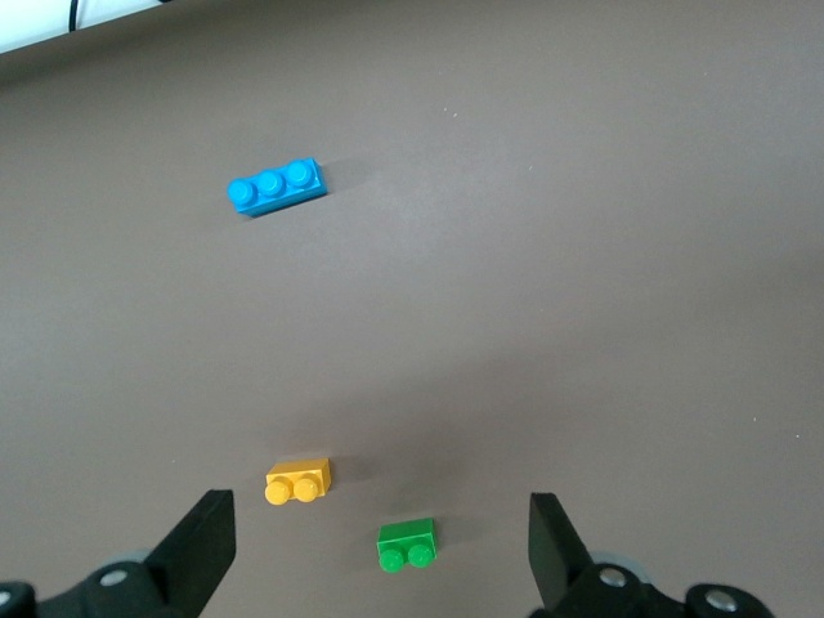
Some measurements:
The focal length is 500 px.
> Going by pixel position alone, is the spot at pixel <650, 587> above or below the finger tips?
below
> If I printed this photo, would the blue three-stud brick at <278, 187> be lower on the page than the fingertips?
no
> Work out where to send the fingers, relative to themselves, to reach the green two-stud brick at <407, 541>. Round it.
right 0 inches, then down 9 inches, then forward 14 inches
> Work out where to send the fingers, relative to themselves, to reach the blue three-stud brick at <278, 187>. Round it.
left 5 inches, then up 6 inches, then forward 15 inches
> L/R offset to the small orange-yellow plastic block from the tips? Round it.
left 4 inches
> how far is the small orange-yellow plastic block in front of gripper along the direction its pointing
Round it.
14 inches
